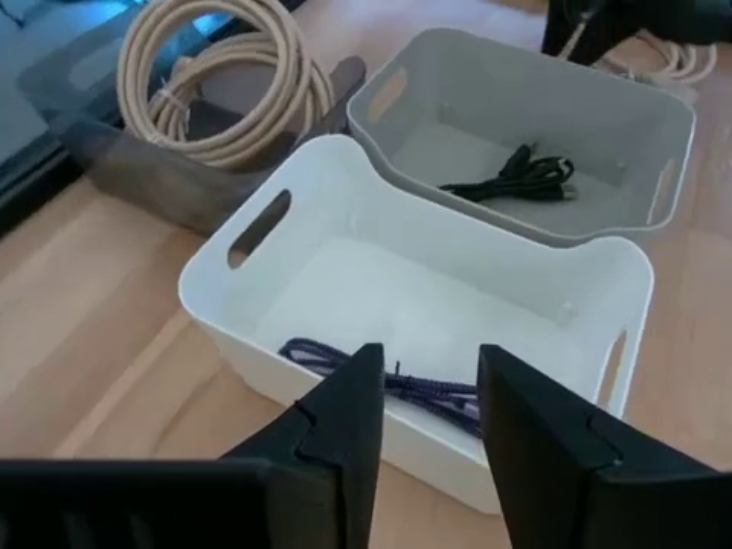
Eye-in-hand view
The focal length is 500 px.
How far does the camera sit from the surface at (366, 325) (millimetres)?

301 mm

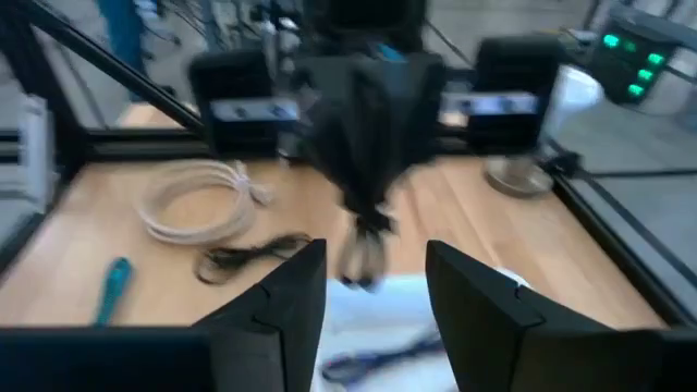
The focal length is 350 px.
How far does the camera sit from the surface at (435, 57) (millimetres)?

167 mm

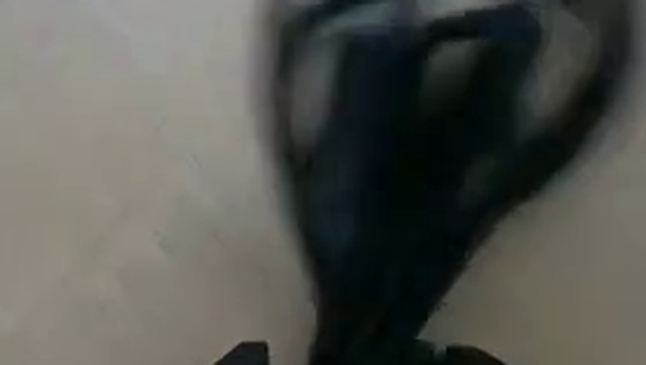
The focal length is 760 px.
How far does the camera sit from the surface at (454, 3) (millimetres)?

104 mm

